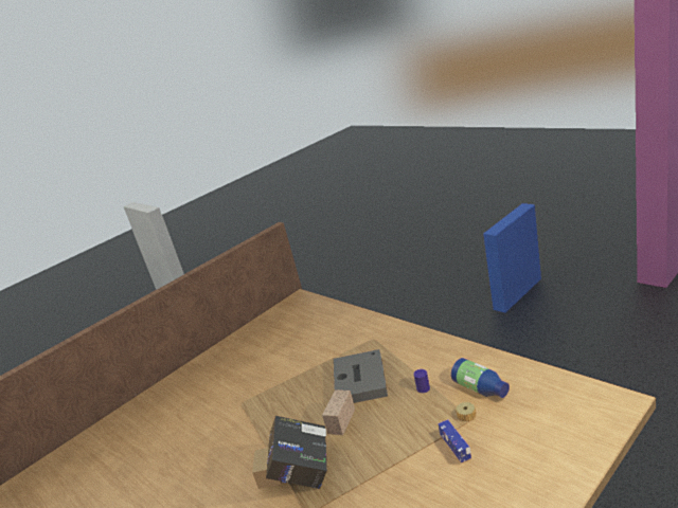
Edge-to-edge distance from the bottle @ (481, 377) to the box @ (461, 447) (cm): 10 centimeters
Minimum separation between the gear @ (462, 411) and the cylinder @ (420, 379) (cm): 9 centimeters
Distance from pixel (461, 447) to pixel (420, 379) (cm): 19 centimeters
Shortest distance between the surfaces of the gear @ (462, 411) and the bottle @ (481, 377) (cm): 3 centimeters
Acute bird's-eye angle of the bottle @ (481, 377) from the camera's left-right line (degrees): 50 degrees
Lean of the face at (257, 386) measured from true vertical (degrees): 89 degrees
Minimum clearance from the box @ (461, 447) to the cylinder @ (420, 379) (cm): 12 centimeters
